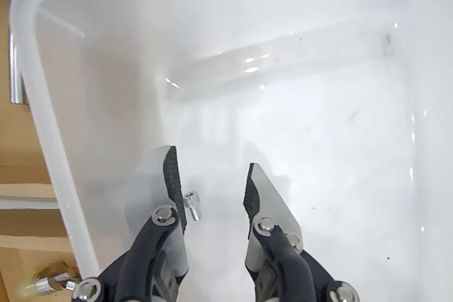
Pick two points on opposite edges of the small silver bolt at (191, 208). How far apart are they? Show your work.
True span: about 2.3 cm
Opposite edges: (190, 191), (193, 219)
Span in pixels = sqrt((193 - 190)^2 + (219 - 191)^2) = 28 px
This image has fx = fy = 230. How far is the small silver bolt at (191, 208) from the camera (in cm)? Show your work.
Depth = focal length * true span / span in pixels = 230 * 2.3 / 28 = 18.9 cm
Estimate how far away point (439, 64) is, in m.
0.136
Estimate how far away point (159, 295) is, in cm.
7.6
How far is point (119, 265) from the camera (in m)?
0.080
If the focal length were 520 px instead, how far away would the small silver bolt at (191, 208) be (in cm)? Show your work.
Depth = focal length * true span / span in pixels = 520 * 2.3 / 28 = 42.7 cm
